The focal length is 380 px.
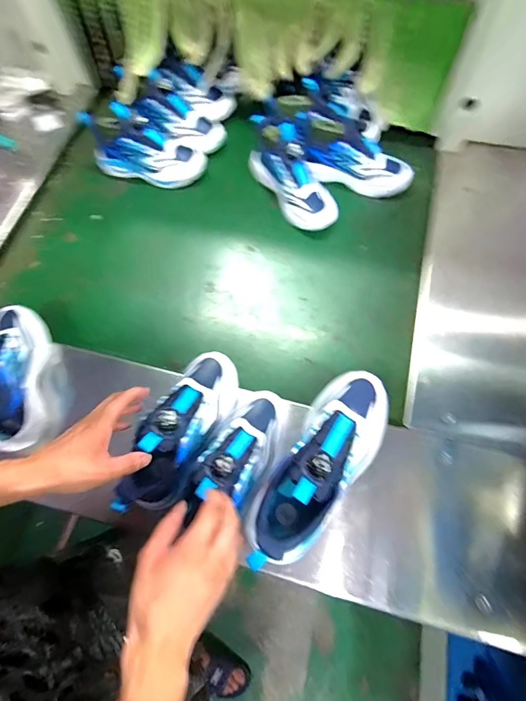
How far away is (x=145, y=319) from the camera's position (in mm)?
676

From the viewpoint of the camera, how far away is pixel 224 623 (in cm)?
106.0

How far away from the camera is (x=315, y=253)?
2.382 ft

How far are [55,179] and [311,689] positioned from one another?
142.2cm

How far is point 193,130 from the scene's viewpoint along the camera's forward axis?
79.3cm

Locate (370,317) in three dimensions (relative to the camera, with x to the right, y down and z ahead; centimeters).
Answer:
(18.7, -5.8, 66.1)

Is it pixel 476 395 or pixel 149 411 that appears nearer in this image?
pixel 149 411

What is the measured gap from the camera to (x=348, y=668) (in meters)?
1.028

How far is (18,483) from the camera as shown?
358mm

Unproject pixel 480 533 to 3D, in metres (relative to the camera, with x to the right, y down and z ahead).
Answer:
(0.371, 0.313, 0.647)

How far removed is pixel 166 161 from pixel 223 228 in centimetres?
18.3

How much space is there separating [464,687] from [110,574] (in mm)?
845

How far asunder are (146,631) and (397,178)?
0.789 metres

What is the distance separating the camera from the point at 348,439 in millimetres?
477

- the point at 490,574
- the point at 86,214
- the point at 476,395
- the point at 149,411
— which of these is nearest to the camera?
the point at 149,411

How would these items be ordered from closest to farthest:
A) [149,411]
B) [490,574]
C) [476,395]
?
[149,411] < [490,574] < [476,395]

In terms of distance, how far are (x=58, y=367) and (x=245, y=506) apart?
391mm

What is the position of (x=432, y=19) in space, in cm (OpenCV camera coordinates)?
(28.0, -54.9, 62.8)

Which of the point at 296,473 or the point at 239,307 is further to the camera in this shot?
the point at 239,307

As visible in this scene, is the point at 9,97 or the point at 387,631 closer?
the point at 9,97

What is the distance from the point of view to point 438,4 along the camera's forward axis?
608 millimetres

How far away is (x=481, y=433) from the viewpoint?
2.308 feet

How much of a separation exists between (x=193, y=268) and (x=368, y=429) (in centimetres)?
44.5
